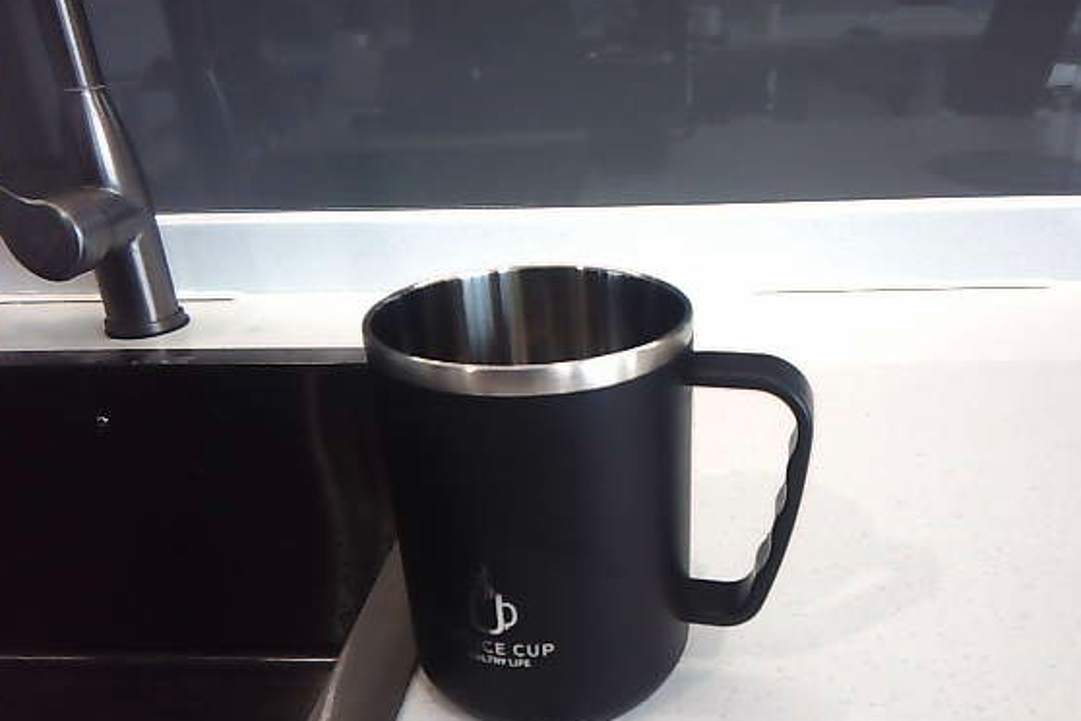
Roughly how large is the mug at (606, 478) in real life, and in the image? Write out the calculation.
Actual size ≈ 12.3 cm
Opposite edges: (570, 265), (643, 697)
Size in pixels = sqrt((643 - 570)^2 + (697 - 265)^2) = 438 px
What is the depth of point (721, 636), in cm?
27.8
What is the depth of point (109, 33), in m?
0.550
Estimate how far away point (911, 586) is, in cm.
29.9
